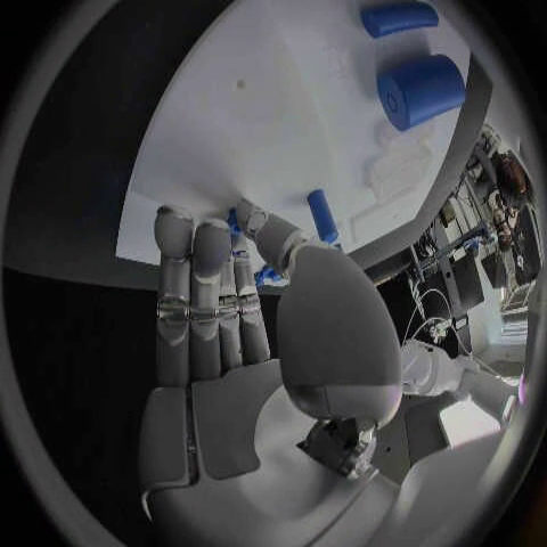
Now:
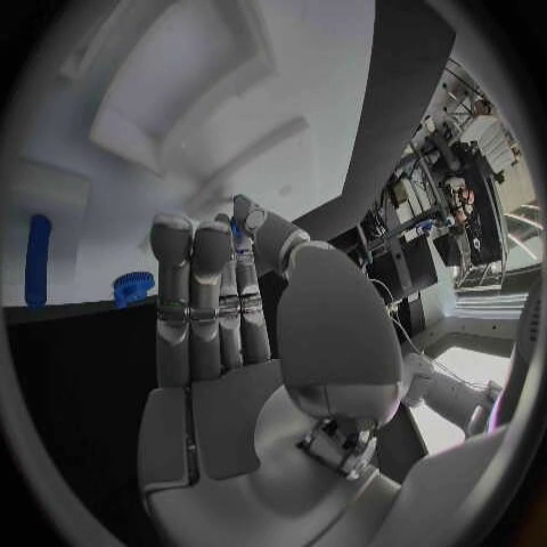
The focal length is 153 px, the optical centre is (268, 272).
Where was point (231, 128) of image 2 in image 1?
[393, 186]
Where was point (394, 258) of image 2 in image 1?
[445, 277]
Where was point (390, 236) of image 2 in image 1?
[440, 255]
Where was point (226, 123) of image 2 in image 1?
[393, 185]
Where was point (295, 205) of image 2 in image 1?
[390, 226]
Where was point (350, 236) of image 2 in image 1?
[402, 256]
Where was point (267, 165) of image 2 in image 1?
[394, 204]
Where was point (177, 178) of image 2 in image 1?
[363, 203]
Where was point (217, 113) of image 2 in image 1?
[393, 180]
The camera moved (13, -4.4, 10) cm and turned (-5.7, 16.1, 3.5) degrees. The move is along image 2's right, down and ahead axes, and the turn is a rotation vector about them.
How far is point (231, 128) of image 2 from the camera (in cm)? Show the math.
Match in image 1: (393, 186)
Lens distortion: too large to triangulate
Depth by eye: about 7.4 cm
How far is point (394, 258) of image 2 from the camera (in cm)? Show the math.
Match in image 1: (445, 277)
Lens distortion: too large to triangulate
Depth by eye: about 92.2 cm
